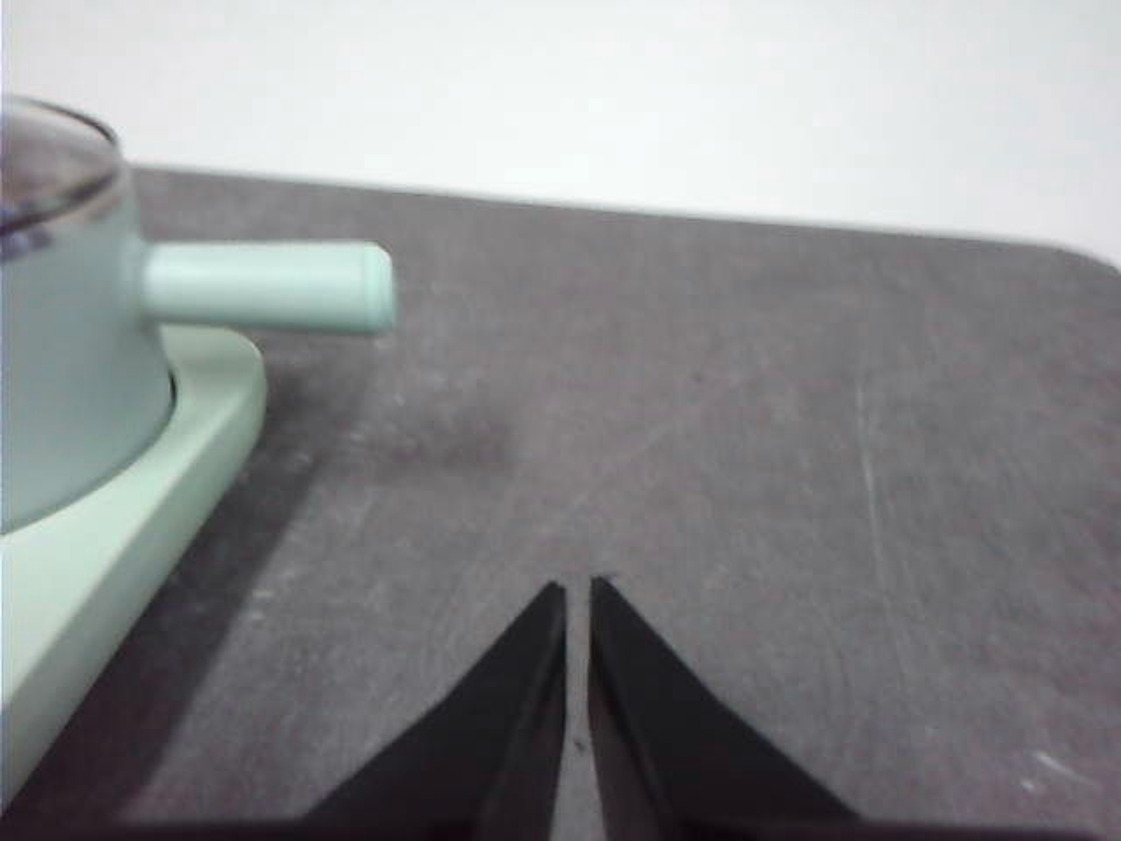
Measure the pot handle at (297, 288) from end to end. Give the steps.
Actual size ~ 7.9 cm
Endpoints: (141, 288), (393, 288)
Size in pixels = 393 - 141 = 252 px
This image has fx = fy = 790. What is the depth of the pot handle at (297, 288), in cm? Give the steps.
Distance = focal length * actual size / size in pixels = 790 * 7.9 / 252 = 24.8 cm
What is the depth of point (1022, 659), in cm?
30.0
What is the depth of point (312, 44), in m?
0.654
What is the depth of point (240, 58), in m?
0.662
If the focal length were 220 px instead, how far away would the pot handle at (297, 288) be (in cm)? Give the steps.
Distance = focal length * actual size / size in pixels = 220 * 7.9 / 252 = 6.9 cm
